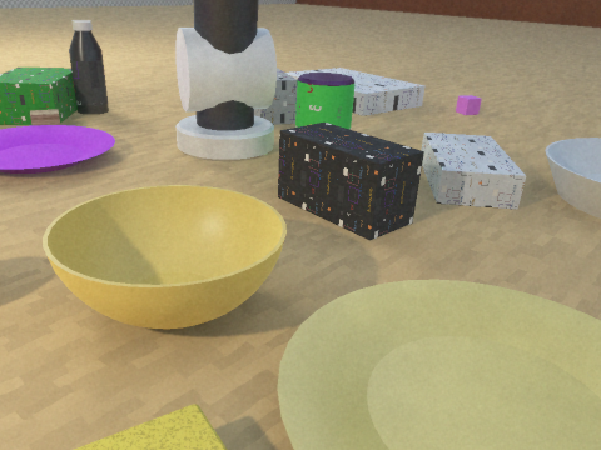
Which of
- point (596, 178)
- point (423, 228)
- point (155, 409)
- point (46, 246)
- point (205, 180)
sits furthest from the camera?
point (596, 178)

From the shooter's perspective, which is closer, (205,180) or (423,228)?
(423,228)

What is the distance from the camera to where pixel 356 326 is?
35.9 centimetres

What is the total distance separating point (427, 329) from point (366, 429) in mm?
110

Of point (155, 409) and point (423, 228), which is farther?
point (423, 228)

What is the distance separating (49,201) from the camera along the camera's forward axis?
0.559m

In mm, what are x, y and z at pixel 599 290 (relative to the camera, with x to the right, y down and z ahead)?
(248, 55, 446)

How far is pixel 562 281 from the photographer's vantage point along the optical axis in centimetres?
45.6

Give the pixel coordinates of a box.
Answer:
(471,171)

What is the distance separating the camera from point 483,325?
1.236ft

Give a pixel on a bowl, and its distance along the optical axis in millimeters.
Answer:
(165,253), 441 millimeters

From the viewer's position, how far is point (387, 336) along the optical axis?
35.9 centimetres

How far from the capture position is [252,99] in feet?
2.336

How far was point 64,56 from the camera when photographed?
1489mm

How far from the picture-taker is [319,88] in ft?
2.169

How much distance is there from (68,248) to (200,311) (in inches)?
4.93

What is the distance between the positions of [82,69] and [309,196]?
0.539 meters

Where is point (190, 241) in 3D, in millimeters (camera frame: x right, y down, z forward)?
(-93, 14, 448)

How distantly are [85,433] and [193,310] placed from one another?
0.090 m
